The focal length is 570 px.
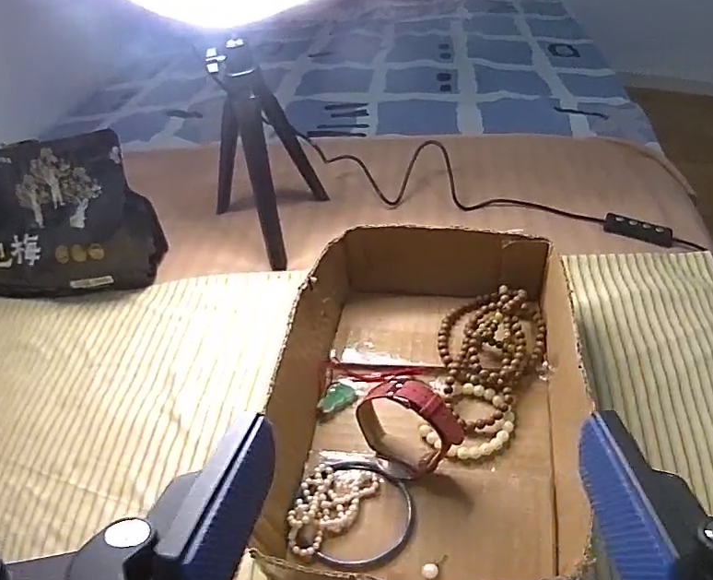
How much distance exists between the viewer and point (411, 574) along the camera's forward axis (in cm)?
28.0

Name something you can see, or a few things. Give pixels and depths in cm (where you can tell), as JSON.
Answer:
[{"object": "pearl strand", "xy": [329, 513]}, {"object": "red strap bracelet", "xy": [416, 411]}, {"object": "open cardboard box", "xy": [536, 278], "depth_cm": 41.3}, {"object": "green pendant", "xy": [335, 399], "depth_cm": 37.4}, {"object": "dark bangle", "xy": [404, 536]}, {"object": "small tripod", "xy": [255, 176], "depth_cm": 48.4}]

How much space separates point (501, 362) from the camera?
0.38 metres

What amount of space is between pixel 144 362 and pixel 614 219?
0.44m

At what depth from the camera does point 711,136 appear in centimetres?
131.5

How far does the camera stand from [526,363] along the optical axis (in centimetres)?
37.1

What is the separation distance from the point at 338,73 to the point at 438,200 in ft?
1.49

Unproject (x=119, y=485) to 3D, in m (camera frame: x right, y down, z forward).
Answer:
(-0.161, 0.130, 0.341)

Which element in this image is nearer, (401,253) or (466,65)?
(401,253)

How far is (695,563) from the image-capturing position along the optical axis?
0.217ft

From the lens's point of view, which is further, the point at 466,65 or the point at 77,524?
the point at 466,65

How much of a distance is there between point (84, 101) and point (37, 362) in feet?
2.36

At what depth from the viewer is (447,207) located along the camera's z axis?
1.800 feet

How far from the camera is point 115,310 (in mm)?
476

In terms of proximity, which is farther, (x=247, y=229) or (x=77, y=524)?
(x=247, y=229)

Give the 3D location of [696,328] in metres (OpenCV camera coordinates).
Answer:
(0.262, 0.032, 0.383)

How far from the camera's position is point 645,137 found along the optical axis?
2.162ft

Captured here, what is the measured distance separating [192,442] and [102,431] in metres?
0.07
